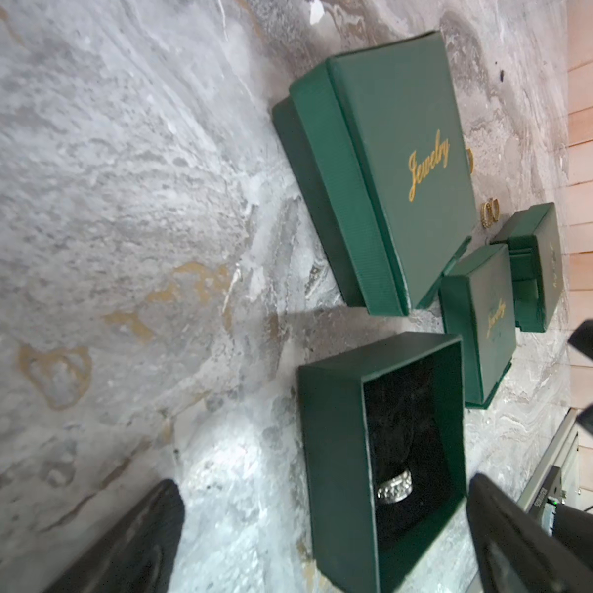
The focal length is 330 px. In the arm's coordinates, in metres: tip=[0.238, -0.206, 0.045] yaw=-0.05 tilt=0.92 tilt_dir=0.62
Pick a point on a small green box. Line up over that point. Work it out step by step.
Small green box: at (478, 282)
Going straight down, the gripper lands at: (259, 460)
Offset right in the image ≈ 0.149 m
Offset up in the image ≈ 0.068 m
Image right, in the arm's axes = (cos(yaw), sin(yaw)) = (cos(-0.05), sin(-0.05)) = (0.999, -0.050)
Image up, in the arm's axes = (-sin(yaw), cos(yaw)) = (0.050, 0.999)
Move = offset right × image right + offset up × image up = 0.149 × (0.999, -0.050) + 0.068 × (0.050, 0.999) = (0.152, 0.060) m
Target = tip + move = (0.238, -0.206) + (0.152, 0.060) = (0.390, -0.146) m
Distance to move = √(0.152² + 0.060²) = 0.163 m
Lined up before moving (within 0.02 m)? 0.163 ≥ 0.02, so no
